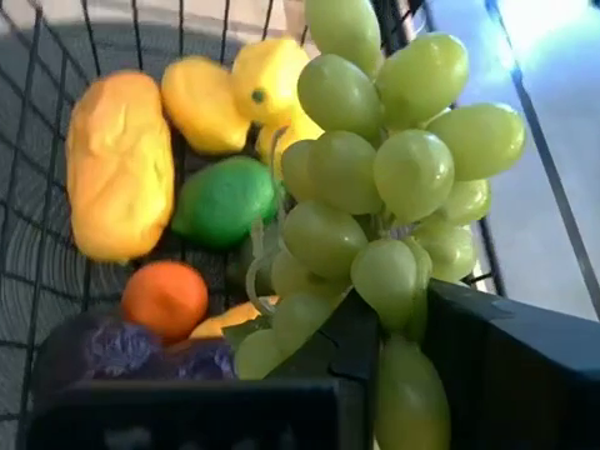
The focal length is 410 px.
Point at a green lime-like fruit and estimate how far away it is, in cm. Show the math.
Position in the image: (228, 195)
Edge pixels: (181, 235), (267, 170)
Span in pixels = √((267 − 181)² + (235 − 170)²) = 108 px
Real span ≈ 6.3 cm
Distance = focal length × real span ÷ span in pixels = 410 × 6.3 ÷ 108 = 23.9 cm
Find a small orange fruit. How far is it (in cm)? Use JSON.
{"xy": [164, 301], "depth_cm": 21.3}
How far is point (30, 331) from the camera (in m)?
0.212
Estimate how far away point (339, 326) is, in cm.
7.4
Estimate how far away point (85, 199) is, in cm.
20.9
